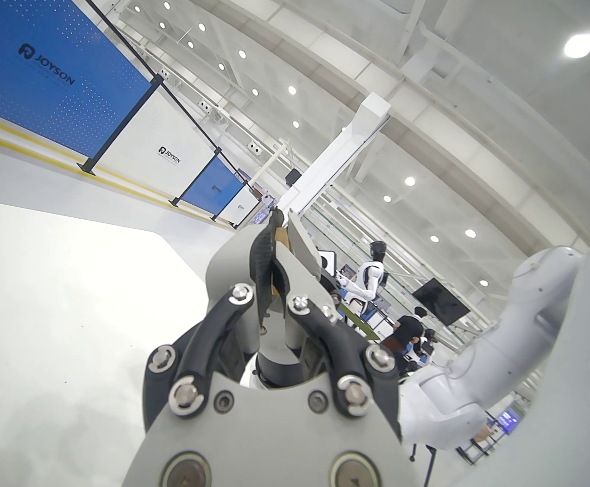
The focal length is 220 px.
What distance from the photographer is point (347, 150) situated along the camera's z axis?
5.322 m

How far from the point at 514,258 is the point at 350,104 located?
5835mm

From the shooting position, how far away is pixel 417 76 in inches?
201.04

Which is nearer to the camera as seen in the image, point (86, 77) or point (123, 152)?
point (86, 77)

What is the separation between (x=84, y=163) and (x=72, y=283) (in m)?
2.542

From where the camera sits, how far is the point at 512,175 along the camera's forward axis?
5.205 meters

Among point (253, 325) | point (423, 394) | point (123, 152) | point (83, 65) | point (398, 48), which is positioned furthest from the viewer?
point (398, 48)

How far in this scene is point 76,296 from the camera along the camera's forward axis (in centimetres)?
29.8

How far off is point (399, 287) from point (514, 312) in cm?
728.6

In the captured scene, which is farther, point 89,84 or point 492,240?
point 492,240

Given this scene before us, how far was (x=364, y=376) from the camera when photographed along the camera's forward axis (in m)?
0.073

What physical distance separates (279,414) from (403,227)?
788.4 cm

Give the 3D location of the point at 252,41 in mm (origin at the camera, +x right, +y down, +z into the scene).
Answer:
(-1159, -5621, 5892)

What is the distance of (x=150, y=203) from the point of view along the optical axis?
105.45 inches

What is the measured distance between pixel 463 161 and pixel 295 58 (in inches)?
194.71

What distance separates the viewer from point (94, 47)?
1.437 m

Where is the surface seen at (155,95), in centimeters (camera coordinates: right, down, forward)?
(-143.4, -154.0, 212.6)

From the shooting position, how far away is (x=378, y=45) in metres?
5.238

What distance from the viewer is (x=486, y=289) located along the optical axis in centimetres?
676.3

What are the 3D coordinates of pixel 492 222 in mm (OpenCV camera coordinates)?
(4927, -521, 5632)

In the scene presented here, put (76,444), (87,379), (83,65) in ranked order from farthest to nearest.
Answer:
(83,65) > (87,379) > (76,444)

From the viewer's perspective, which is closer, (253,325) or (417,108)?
(253,325)

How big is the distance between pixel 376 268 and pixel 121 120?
9.732 feet
